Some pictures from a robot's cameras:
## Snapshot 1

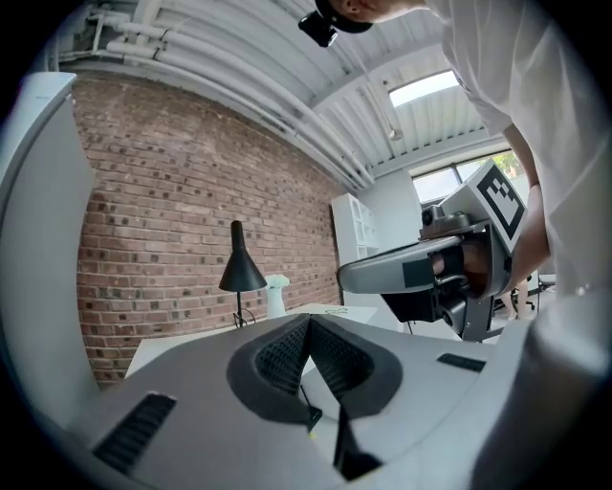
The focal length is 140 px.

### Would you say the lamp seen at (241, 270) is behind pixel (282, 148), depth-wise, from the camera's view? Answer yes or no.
No

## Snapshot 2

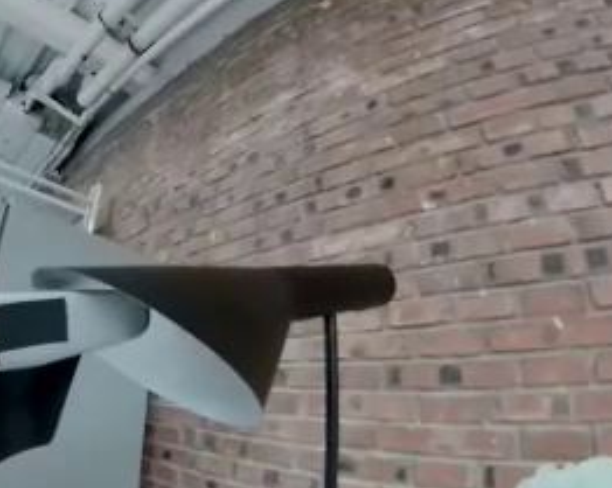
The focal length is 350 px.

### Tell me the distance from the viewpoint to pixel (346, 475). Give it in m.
Close to 0.62 m.

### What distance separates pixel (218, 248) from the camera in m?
Close to 1.03 m.

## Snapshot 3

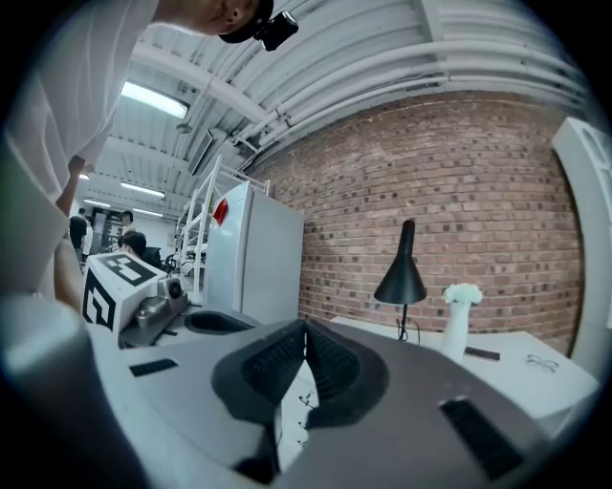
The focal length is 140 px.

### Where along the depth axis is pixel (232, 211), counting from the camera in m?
That's 0.78 m.

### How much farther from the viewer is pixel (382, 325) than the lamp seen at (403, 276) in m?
My estimate is 0.42 m.

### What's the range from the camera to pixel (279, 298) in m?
0.91 m.

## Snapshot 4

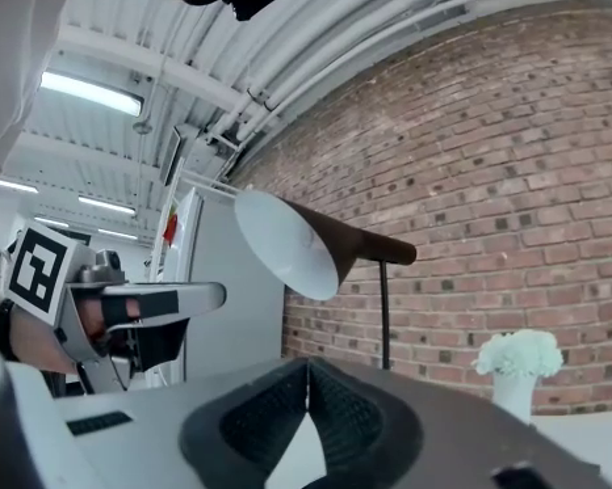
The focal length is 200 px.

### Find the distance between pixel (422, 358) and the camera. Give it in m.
It's 0.56 m away.

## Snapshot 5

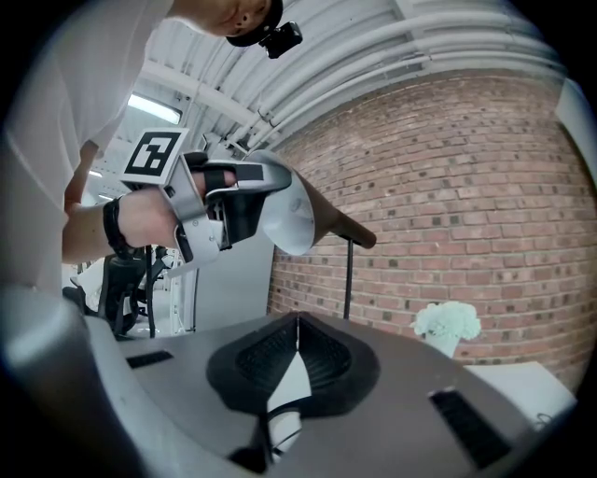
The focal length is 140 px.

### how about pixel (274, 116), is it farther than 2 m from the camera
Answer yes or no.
No

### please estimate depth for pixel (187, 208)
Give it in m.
It's roughly 0.11 m from the lens.

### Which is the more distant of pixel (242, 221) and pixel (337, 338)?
It's pixel (242, 221).

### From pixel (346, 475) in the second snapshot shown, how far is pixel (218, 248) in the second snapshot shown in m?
~0.69 m

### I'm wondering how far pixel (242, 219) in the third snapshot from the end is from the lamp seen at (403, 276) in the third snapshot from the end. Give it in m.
It comes to 0.73 m.

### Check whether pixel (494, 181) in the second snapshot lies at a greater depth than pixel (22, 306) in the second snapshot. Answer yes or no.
Yes

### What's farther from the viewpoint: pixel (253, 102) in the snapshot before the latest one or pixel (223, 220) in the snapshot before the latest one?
Pixel (253, 102) in the snapshot before the latest one is further.

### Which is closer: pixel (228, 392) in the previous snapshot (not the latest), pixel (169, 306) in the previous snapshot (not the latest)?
Pixel (228, 392) in the previous snapshot (not the latest) sits closer.

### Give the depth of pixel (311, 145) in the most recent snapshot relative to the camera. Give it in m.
Approximately 1.13 m.

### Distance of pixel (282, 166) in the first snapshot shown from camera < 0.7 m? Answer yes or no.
No

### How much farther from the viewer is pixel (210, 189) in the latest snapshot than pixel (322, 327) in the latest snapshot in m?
0.05 m.

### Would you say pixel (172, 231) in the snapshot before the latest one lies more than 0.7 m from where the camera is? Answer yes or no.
Yes

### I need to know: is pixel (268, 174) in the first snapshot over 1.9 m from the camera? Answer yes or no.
No

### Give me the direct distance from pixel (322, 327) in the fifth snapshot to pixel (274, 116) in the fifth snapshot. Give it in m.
They're about 1.77 m apart.

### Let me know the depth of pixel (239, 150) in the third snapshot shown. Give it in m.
The camera is 1.79 m from pixel (239, 150) in the third snapshot shown.

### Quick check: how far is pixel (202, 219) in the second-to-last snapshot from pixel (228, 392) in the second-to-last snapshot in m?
Close to 0.86 m.

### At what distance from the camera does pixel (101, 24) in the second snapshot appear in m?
1.27 m, roughly.

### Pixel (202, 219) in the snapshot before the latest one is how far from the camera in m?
The depth is 0.79 m.

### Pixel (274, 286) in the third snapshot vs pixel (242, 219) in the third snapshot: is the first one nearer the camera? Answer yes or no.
No

